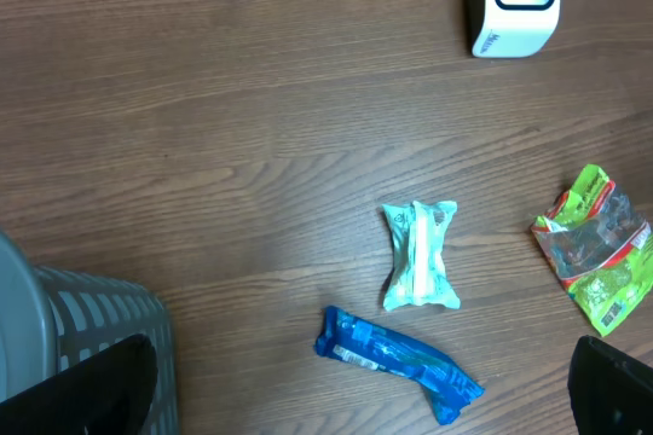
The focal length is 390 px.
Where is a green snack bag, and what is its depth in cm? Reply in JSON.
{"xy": [610, 257], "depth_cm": 44.2}
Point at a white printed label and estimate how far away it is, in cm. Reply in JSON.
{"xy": [353, 358], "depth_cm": 40.1}
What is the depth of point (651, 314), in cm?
47.5
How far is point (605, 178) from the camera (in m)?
0.441
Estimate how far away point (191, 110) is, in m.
0.451
